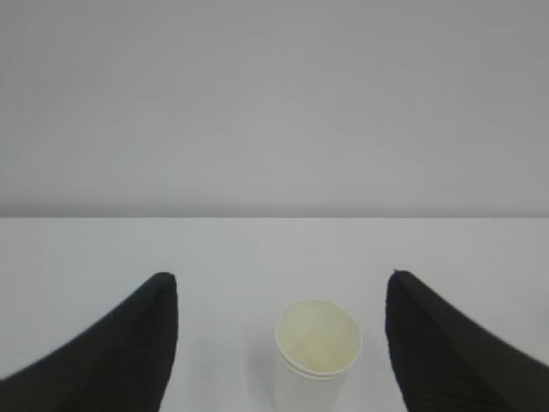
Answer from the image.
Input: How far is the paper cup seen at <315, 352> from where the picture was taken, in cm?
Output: 37.0 centimeters
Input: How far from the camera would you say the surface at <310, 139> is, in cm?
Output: 56.5 centimeters
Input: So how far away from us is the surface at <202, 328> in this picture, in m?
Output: 0.428 meters
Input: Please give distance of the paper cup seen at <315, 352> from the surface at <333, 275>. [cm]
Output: 15.3 centimeters
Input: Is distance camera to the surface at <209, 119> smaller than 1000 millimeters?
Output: yes
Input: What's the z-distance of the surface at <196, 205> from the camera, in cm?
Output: 61.2 centimeters
